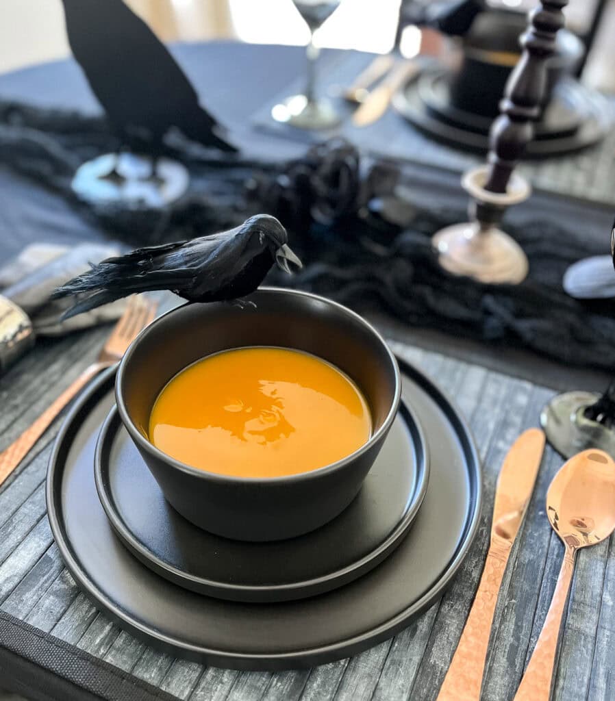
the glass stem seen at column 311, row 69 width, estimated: 1 centimeter.
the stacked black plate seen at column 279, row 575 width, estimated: 23 centimeters.
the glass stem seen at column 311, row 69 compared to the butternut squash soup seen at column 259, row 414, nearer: The butternut squash soup.
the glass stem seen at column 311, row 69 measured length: 8 centimeters.
